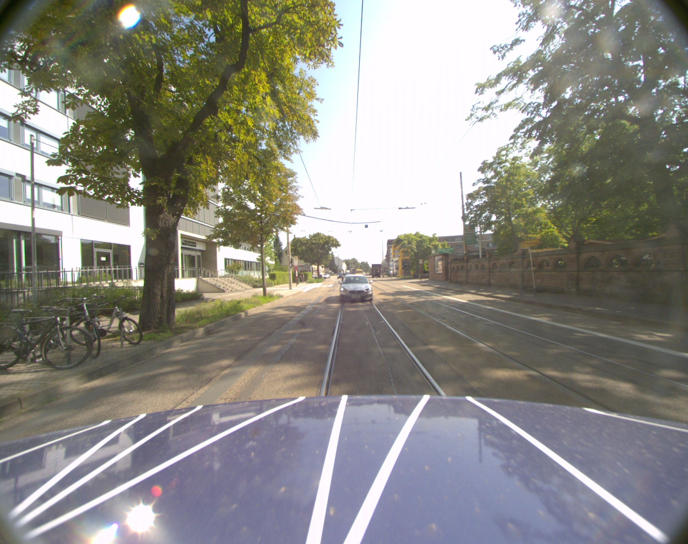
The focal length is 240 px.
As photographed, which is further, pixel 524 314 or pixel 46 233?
pixel 46 233

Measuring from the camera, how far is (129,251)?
19.1 m

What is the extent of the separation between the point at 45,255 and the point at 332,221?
1972 centimetres

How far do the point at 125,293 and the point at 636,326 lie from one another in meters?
18.7

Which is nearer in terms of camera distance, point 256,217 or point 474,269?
point 256,217

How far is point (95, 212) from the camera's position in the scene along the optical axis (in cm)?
1663

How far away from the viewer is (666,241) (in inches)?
318

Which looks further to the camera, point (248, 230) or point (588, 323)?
point (248, 230)

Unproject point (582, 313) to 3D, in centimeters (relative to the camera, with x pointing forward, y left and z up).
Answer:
(843, -828, -133)

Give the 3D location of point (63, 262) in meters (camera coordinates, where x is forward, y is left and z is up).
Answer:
(14.58, 17.05, 0.76)

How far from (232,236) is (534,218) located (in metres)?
20.3

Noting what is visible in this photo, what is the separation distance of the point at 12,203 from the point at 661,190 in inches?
1331

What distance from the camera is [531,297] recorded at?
12433 millimetres

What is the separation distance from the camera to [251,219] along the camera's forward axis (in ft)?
45.3

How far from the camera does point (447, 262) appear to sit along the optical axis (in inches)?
1169

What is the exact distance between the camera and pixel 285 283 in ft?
116

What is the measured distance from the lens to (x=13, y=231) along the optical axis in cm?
1235

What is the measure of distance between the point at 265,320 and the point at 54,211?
637 inches

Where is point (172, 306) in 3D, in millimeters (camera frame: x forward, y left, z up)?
(6849, 4905, -896)

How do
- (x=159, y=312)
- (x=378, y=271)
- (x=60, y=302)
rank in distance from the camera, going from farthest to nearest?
(x=378, y=271) > (x=60, y=302) > (x=159, y=312)

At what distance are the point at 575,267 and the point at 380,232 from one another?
49.8 feet

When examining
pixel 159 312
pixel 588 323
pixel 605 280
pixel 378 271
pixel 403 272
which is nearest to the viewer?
pixel 159 312

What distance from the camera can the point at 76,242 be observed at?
50.5ft
